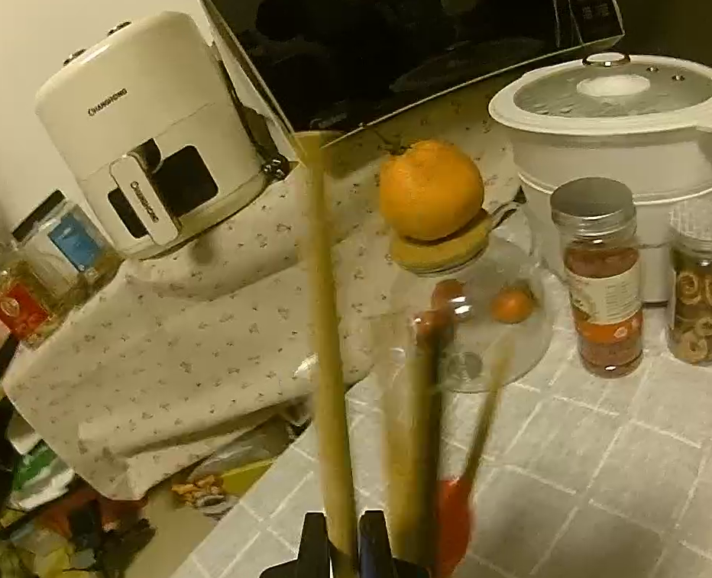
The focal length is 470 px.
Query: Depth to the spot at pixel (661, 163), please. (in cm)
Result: About 27.7 centimetres.
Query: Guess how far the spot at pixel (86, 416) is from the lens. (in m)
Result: About 0.628 metres.
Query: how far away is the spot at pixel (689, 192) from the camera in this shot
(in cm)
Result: About 28.2 centimetres.
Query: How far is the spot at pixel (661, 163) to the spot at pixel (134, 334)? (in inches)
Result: About 24.5 inches.
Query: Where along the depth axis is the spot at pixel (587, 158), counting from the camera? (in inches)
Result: About 12.1 inches.
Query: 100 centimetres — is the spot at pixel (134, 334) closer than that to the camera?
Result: Yep.
